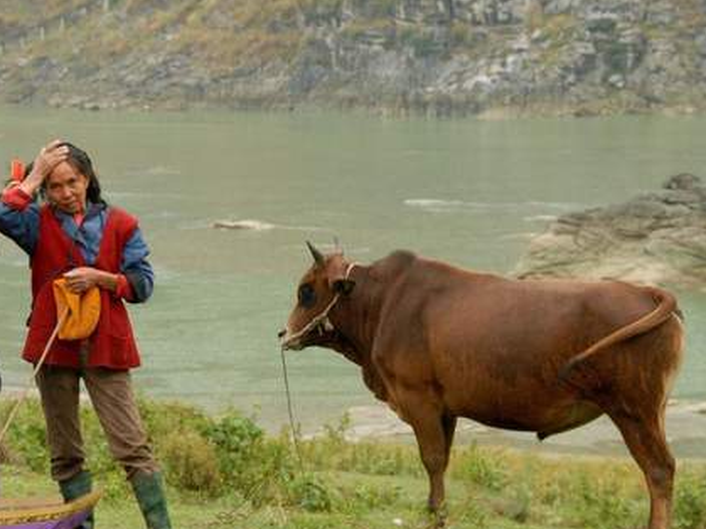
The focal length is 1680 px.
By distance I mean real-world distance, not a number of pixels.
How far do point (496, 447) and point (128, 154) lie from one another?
58.0m

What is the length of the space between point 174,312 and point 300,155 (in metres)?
43.0

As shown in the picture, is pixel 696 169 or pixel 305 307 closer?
pixel 305 307

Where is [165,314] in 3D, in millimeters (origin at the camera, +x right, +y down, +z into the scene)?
(-3474, 923, 31065)

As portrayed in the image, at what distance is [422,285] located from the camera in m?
9.18

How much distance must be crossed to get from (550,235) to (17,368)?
16554mm

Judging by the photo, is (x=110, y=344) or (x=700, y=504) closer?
(x=110, y=344)

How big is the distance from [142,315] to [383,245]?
12.1 metres

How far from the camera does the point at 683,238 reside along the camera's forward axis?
36.6 metres

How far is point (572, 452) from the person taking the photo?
60.8 feet

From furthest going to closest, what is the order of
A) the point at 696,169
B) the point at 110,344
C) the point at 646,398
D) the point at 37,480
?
the point at 696,169 → the point at 37,480 → the point at 646,398 → the point at 110,344

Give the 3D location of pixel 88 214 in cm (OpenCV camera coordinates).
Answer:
(-117, -22, 738)

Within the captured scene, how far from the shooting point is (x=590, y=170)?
2470 inches

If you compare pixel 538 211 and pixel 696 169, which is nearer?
pixel 538 211

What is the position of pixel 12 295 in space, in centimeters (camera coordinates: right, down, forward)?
(-665, 61, 3257)

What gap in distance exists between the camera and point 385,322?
918 centimetres

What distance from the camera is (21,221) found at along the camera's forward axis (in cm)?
720

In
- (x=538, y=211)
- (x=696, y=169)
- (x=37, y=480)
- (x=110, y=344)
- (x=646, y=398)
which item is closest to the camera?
(x=110, y=344)

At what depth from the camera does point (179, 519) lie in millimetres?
8677

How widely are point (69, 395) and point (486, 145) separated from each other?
7155cm

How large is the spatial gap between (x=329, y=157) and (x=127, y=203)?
70.9 feet

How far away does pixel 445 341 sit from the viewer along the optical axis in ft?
29.4

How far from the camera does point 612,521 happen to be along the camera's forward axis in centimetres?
1069
